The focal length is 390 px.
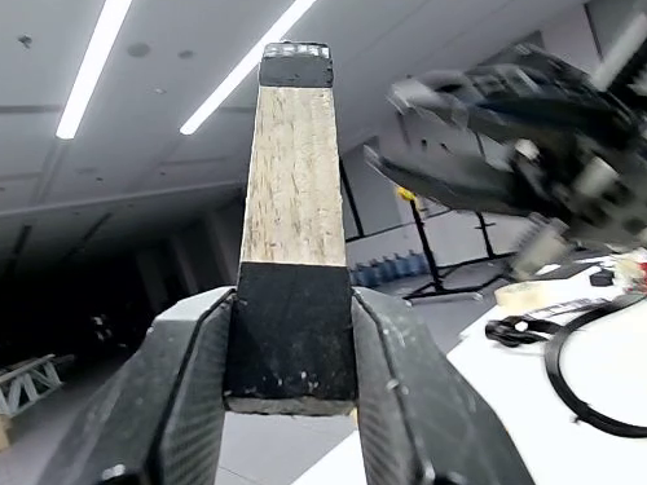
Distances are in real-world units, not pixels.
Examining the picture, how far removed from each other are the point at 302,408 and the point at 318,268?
0.116ft

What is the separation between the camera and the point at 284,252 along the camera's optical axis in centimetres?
10.0

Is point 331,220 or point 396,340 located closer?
point 396,340

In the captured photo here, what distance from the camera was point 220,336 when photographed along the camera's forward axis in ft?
0.26

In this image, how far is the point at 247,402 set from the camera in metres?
0.08

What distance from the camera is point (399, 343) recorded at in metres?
0.07

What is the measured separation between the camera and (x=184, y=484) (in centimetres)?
5.5

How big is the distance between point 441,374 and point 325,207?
5.7cm

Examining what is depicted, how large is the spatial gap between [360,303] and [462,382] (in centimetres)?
2.8

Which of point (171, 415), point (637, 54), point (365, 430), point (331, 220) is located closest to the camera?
point (171, 415)

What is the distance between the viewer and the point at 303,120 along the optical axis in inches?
5.13

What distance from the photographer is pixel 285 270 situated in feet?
0.33

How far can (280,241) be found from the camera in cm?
10.0

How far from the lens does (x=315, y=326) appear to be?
0.10m

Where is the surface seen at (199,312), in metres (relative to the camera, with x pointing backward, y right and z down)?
(-0.075, -0.025, 0.014)

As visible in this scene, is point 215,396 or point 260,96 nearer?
point 215,396

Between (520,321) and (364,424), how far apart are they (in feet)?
2.97

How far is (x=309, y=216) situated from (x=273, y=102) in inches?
2.00

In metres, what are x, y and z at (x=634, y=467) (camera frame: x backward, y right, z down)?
(-0.421, 0.339, 0.245)

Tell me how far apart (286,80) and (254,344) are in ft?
0.31

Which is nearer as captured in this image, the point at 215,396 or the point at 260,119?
the point at 215,396

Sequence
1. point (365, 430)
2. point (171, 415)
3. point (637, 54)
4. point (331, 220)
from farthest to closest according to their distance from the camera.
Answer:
point (637, 54)
point (331, 220)
point (365, 430)
point (171, 415)

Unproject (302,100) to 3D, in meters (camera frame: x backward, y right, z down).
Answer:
(-0.135, -0.007, -0.047)
